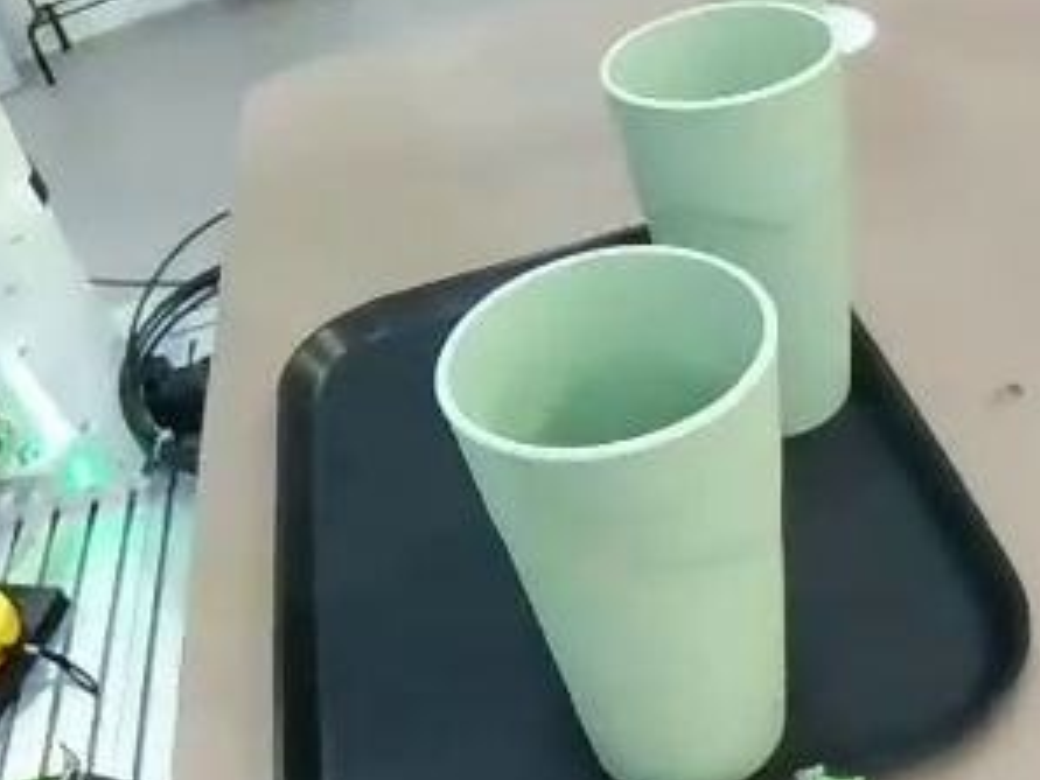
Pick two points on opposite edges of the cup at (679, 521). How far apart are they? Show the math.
Physical size ≈ 7.3 cm
Edge pixels: (499, 531), (779, 516)
Size in pixels = √((779 − 499)² + (531 − 516)²) = 280 px
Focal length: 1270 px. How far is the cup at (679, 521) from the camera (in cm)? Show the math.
Distance from the camera = focal length × physical size ÷ size in pixels = 1270 × 7.3 ÷ 280 = 33.1 cm
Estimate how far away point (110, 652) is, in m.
0.745
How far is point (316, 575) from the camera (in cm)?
52.1
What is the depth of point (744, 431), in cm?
29.2
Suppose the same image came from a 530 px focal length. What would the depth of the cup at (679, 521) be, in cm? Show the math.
Distance from the camera = focal length × physical size ÷ size in pixels = 530 × 7.3 ÷ 280 = 13.8 cm
